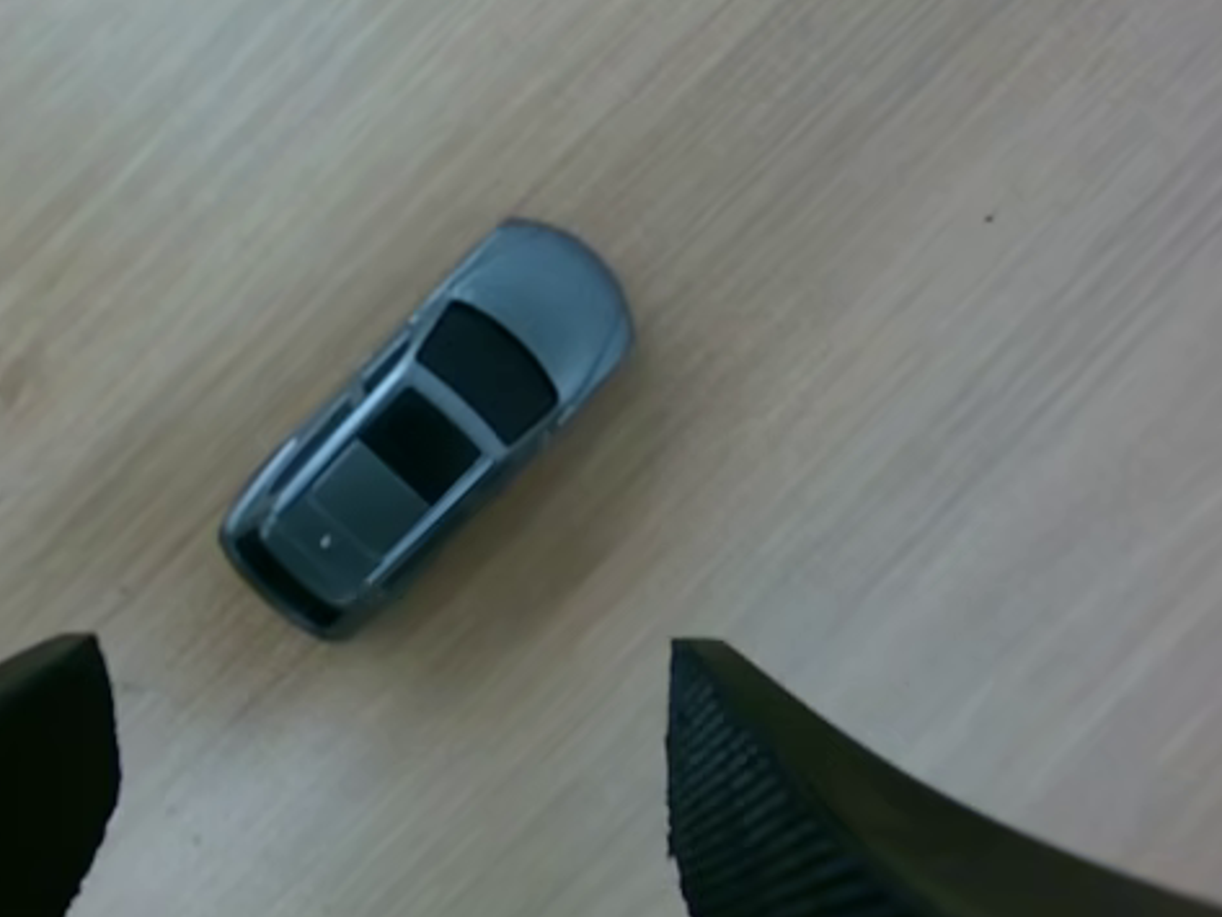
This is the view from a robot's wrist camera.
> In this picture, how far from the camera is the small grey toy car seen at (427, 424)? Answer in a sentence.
In this image, the depth of the small grey toy car seen at (427, 424) is roughly 13.1 cm.
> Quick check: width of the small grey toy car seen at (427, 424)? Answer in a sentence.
In reality, the small grey toy car seen at (427, 424) is 2.4 cm wide.
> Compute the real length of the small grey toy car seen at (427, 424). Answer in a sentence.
The estimated length of the small grey toy car seen at (427, 424) is 6.4 cm.
